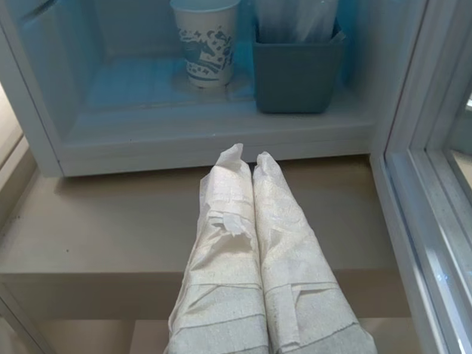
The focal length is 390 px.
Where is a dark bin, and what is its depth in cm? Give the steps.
Position in the image: (296, 66)
Edge pixels: (253, 69), (339, 66)
Size in the image = √((339 - 253)² + (69 - 66)²) = 86 px
Physical size ≈ 8.1 cm
Distance = focal length × physical size / size in the image = 390 × 8.1 / 86 = 36.7 cm
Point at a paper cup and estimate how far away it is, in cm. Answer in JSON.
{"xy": [205, 8], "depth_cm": 41.9}
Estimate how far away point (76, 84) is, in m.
0.427
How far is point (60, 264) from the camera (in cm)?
35.5
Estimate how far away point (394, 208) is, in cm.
31.7
